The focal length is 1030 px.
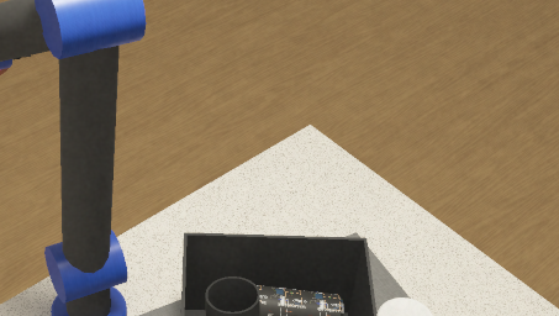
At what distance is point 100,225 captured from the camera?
52.27 inches

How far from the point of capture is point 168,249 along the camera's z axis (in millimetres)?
1648

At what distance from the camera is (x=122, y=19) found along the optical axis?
3.472 ft

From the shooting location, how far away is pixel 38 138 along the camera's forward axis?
2899 mm

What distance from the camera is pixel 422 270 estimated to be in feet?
5.458

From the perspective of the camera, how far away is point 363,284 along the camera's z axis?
1.455 meters

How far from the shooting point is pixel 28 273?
8.350ft

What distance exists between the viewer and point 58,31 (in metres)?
1.038
